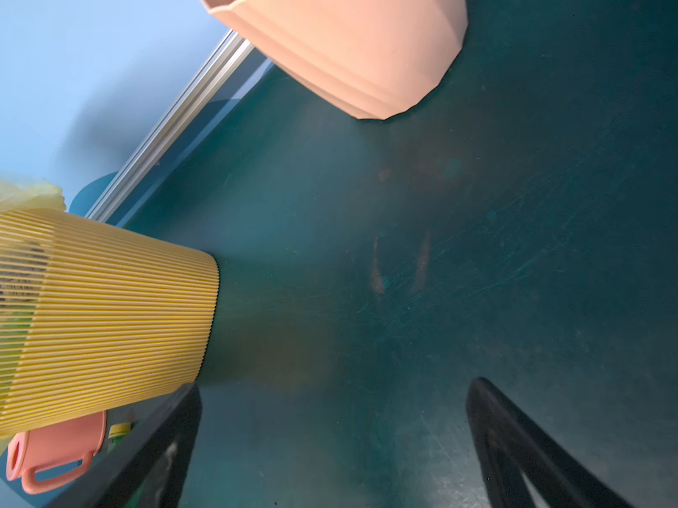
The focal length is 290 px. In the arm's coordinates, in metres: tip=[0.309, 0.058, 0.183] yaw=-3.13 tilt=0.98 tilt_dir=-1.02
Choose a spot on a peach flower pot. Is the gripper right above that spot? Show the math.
Peach flower pot: at (370, 53)
Where the gripper would land: (455, 360)
Gap right in the picture ~ -0.007 m
Gap up in the picture ~ 0.210 m
Picture right, in the arm's axes = (cos(yaw), sin(yaw)) = (cos(-3.13), sin(-3.13)) = (-1.000, -0.012)
Picture up, in the arm's axes = (-sin(yaw), cos(yaw)) = (0.012, -1.000)
Move = gap right * picture right + gap up * picture up = -0.007 * (-1.000, -0.012) + 0.210 * (0.012, -1.000) = (0.010, -0.210) m
New position = tip + move = (0.309, 0.058) + (0.010, -0.210) = (0.319, -0.152) m
Distance to move = sqrt(0.010**2 + (-0.210)**2) = 0.210 m
Lined up (within 0.02 m)? 0.210 >= 0.02, so no
